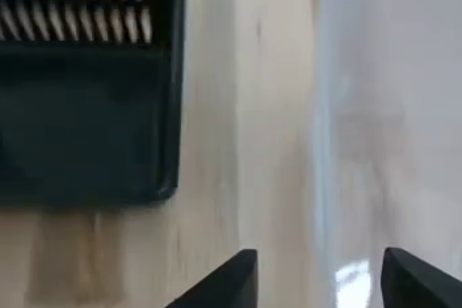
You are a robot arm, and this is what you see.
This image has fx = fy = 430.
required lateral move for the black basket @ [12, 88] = left
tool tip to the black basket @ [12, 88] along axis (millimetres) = 122
